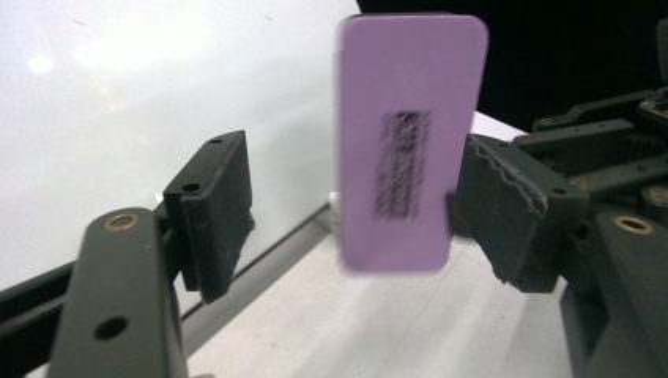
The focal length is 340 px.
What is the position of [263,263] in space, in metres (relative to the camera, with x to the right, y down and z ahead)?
(-0.049, 0.052, 0.240)

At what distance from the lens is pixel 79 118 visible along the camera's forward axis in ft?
0.51

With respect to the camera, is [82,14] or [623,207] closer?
[623,207]

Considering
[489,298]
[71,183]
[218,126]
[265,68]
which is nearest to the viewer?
[71,183]

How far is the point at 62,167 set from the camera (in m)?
0.15

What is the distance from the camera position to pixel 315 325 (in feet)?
0.70

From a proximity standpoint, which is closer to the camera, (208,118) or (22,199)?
(22,199)

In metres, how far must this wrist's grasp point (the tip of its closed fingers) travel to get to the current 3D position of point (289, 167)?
0.13

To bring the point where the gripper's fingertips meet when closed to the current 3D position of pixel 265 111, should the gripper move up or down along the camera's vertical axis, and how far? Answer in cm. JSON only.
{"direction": "up", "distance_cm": 4.6}

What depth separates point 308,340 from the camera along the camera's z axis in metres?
0.21

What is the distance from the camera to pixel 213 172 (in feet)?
0.27

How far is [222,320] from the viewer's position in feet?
0.68

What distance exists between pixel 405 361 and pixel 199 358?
12.0cm

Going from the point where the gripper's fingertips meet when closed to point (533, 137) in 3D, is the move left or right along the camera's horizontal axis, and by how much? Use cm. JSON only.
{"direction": "right", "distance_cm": 9.8}

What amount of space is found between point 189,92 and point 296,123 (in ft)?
0.24

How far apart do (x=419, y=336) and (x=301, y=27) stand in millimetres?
228

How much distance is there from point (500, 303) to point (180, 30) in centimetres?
27.2

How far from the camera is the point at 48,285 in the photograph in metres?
0.07

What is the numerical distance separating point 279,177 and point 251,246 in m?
0.05

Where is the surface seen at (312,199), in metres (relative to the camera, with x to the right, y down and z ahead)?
(-0.015, 0.007, 0.244)

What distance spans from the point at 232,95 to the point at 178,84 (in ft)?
0.10

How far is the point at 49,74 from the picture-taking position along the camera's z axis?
0.15 m

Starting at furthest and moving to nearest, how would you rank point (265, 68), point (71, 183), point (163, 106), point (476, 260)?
point (476, 260) > point (265, 68) > point (163, 106) > point (71, 183)

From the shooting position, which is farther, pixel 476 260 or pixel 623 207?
pixel 476 260

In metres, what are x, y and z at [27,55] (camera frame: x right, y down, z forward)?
(-0.129, -0.056, 0.143)

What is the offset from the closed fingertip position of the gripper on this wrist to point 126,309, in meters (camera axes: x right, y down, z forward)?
(-0.035, 0.022, -0.058)

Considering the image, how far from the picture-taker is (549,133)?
17.5 centimetres
